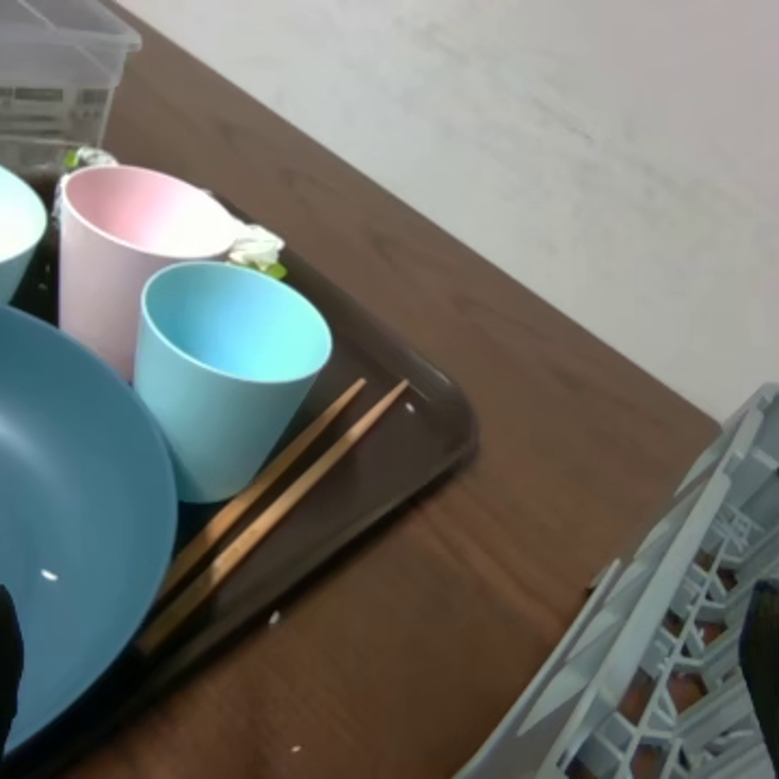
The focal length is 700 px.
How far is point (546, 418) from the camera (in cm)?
48.9
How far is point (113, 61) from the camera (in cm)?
43.9
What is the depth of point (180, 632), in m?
0.256
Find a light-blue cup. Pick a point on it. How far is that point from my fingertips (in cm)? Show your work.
Where the fingertips would meet: pixel (383, 644), depth: about 9.5 cm
Light-blue cup: pixel (234, 342), depth: about 31.4 cm
Forward = object depth - fingertip depth = 31.4 - 9.5 = 21.9 cm
Right of the fingertips: about -6.7 cm
Down from the fingertips: about -5.4 cm
Distance = sqrt(forward^2 + right^2 + down^2) = sqrt(21.9^2 + (-6.7)^2 + (-5.4)^2) = 23.5 cm
